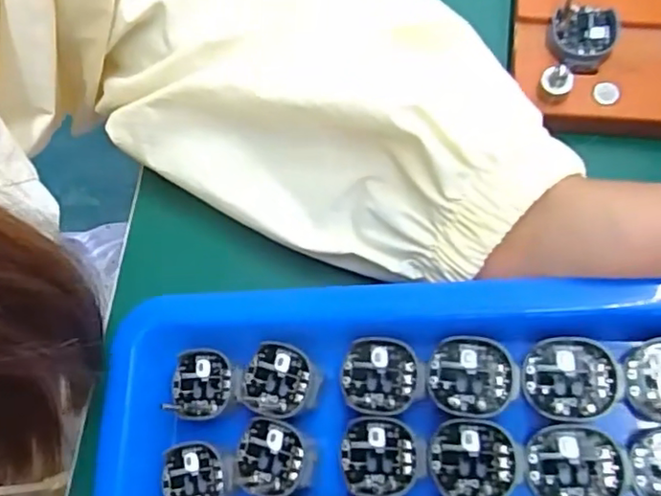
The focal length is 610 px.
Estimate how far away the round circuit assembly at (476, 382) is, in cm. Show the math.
Edges: (427, 377), (513, 377)
Real size ≈ 2.8 cm
Size in pixels = 513 − 427 = 86 px
Depth = focal length × real size ÷ size in pixels = 610 × 2.8 ÷ 86 = 19.9 cm
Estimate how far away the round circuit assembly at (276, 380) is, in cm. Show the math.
Edges: (276, 343), (276, 417)
Real size ≈ 2.7 cm
Size in pixels = 417 − 343 = 74 px
Depth = focal length × real size ÷ size in pixels = 610 × 2.7 ÷ 74 = 22.3 cm
